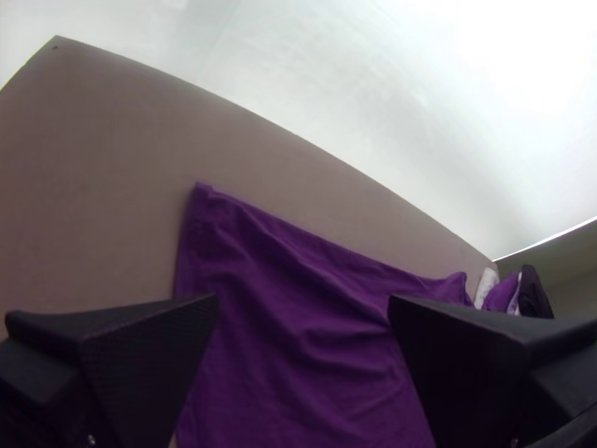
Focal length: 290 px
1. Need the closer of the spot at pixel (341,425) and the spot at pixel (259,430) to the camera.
the spot at pixel (259,430)
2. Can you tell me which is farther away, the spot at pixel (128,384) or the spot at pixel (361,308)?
the spot at pixel (361,308)
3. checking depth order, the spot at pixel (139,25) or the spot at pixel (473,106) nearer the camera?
the spot at pixel (139,25)
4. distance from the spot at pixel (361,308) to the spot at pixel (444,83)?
410 millimetres
